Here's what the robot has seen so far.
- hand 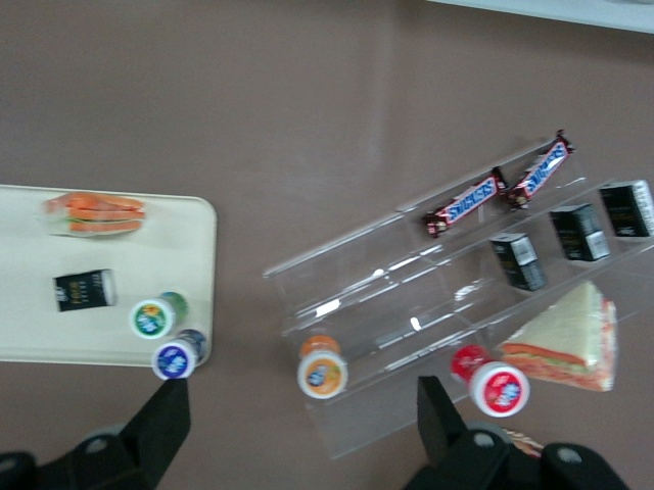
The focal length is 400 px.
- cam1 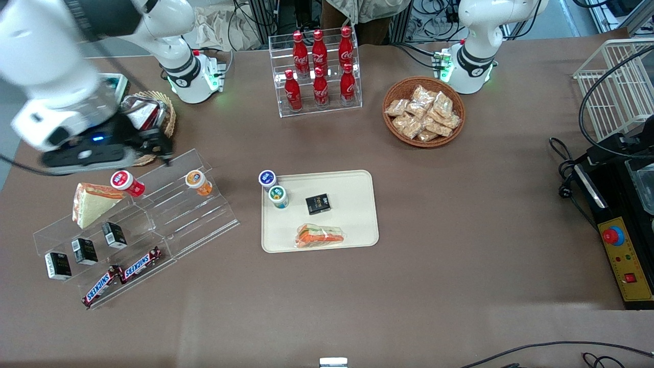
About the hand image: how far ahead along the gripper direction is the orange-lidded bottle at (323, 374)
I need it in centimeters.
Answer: 28.5 centimeters ahead.
